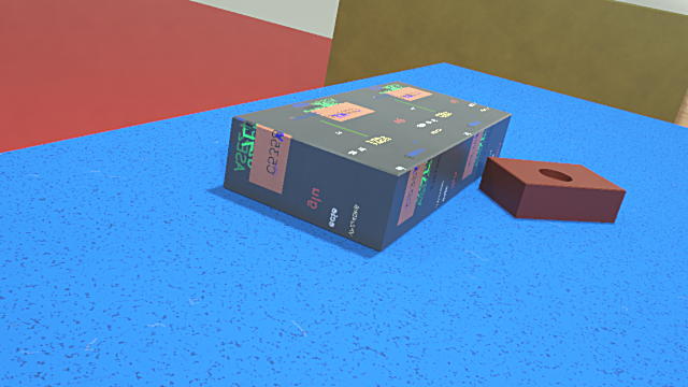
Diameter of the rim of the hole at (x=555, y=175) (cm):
1.8
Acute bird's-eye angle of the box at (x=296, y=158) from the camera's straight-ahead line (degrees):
24
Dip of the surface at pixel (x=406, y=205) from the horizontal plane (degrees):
90
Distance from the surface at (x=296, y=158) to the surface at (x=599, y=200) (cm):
17.4
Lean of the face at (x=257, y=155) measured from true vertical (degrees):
0
